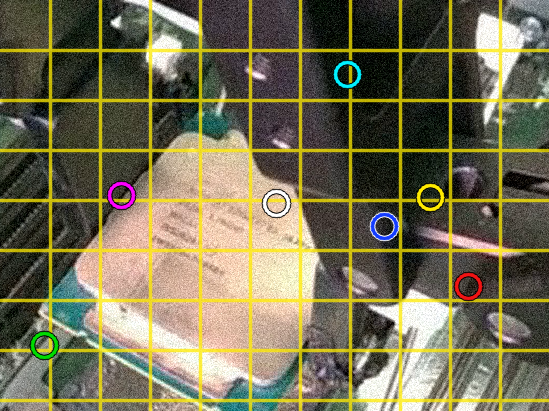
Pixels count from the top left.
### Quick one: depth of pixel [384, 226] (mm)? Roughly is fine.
101 mm

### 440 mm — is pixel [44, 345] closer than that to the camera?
Yes

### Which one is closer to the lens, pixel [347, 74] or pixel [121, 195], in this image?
Pixel [347, 74]

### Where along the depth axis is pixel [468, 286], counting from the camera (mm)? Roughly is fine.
113 mm

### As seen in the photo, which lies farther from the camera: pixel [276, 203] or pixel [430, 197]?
Pixel [276, 203]

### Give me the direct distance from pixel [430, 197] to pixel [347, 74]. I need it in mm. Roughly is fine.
31 mm

